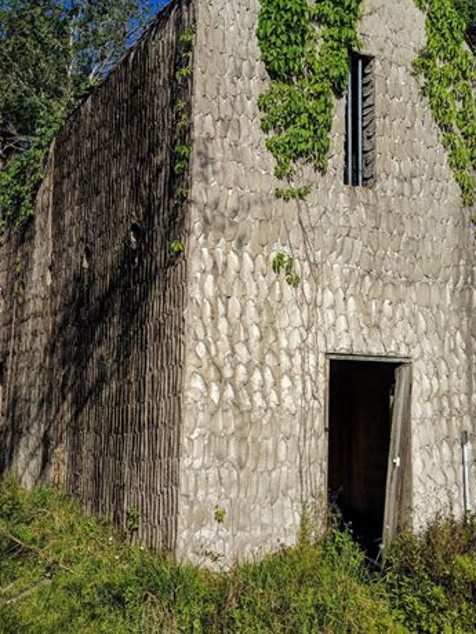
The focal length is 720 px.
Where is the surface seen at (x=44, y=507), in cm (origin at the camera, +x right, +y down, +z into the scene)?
(-247, 244, 927)

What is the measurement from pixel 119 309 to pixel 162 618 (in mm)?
3691

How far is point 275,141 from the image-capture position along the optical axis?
7.53 metres

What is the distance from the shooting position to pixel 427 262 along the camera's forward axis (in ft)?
27.9

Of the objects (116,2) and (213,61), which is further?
(116,2)

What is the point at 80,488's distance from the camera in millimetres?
8971

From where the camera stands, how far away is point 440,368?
27.7 ft

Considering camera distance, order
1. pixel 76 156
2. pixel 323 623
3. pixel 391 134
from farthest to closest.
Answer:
pixel 76 156, pixel 391 134, pixel 323 623

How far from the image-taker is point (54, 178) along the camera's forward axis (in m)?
11.5

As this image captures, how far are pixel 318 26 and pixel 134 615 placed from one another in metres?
6.26

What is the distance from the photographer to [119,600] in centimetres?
618

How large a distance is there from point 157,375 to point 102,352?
1714 millimetres

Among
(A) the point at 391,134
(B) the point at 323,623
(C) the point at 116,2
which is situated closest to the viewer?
(B) the point at 323,623

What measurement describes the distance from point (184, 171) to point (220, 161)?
376 mm

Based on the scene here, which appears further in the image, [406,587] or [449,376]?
[449,376]

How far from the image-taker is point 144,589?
611 cm

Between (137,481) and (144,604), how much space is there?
169cm

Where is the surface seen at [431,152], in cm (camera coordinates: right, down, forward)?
(235, -201, 879)

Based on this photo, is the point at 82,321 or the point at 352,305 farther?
the point at 82,321

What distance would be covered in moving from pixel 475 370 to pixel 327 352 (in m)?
2.21

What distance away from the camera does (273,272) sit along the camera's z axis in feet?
24.3

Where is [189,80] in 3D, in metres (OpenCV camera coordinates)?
(-0.49, -2.40, 7.20)

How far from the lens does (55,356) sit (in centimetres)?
1045
